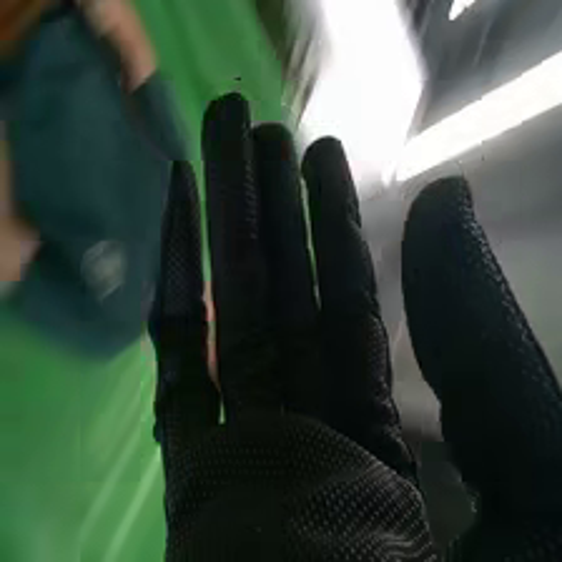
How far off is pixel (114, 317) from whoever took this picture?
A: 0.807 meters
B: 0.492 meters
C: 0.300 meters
A: 0.807 meters
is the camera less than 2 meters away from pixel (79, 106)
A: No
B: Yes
B: Yes
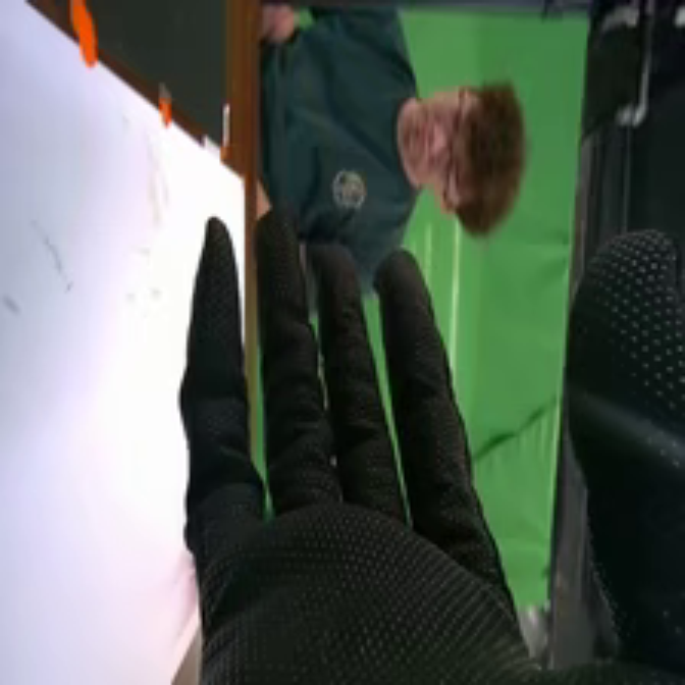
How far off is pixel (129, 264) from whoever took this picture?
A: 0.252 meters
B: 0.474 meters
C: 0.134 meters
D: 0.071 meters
A: 0.252 meters
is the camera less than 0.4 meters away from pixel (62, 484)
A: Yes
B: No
A: Yes
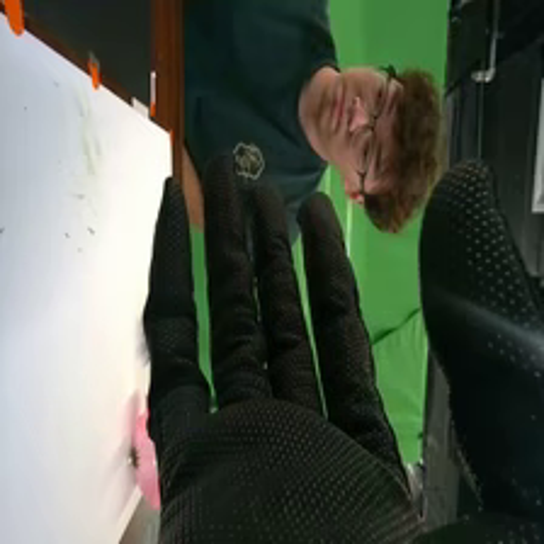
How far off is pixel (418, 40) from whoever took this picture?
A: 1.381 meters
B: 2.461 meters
A: 1.381 meters
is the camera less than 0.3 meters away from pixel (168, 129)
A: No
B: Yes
A: No
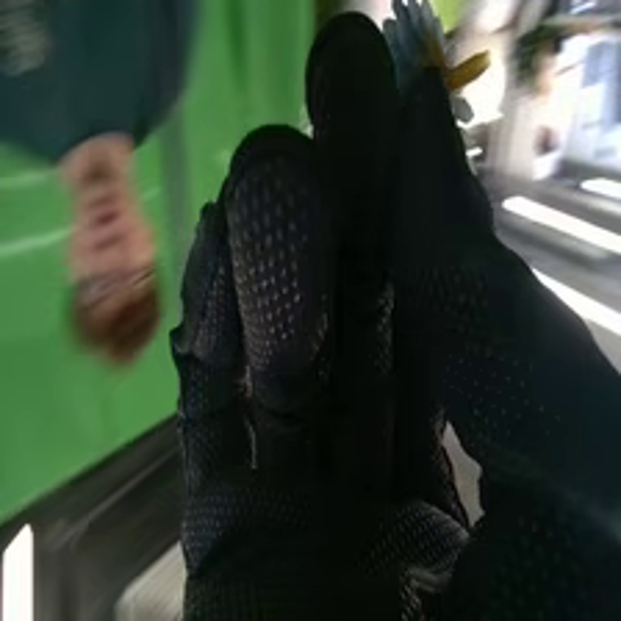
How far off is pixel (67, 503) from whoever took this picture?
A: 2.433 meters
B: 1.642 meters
A: 2.433 meters
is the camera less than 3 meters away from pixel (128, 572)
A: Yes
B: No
A: Yes
